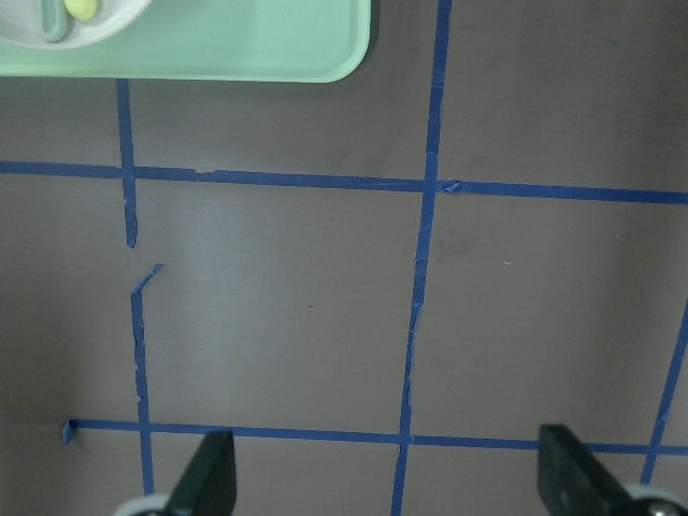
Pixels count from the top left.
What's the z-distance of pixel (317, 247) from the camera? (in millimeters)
420 mm
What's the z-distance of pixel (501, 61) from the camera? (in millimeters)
378 mm
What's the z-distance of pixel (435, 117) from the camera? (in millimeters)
390 mm
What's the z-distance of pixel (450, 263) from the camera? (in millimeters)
423 mm
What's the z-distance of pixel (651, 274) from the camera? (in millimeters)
424 mm
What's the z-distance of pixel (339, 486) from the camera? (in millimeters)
487 mm
